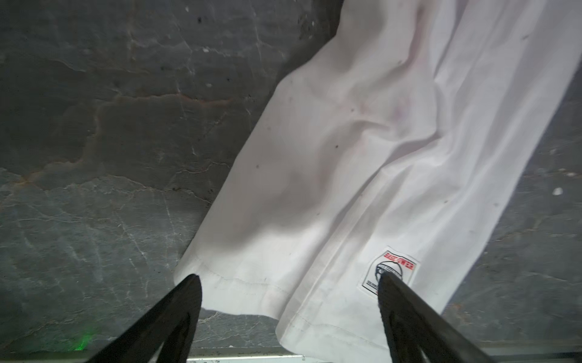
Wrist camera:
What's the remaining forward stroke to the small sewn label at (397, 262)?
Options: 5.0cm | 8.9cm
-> 5.0cm
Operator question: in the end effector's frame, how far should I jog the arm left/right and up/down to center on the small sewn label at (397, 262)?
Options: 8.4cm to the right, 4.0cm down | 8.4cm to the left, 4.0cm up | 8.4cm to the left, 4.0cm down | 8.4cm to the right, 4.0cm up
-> 8.4cm to the right, 4.0cm down
